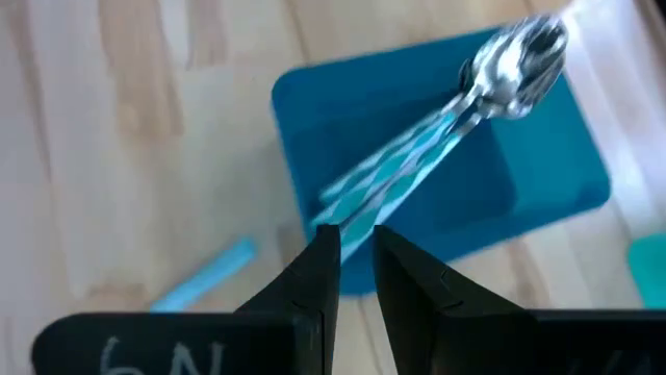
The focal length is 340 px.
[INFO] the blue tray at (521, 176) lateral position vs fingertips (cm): right by 13.5
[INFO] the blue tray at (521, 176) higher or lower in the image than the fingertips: higher
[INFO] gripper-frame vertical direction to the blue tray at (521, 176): down
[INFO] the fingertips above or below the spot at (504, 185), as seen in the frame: below
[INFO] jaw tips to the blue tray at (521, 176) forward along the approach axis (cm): 14.8
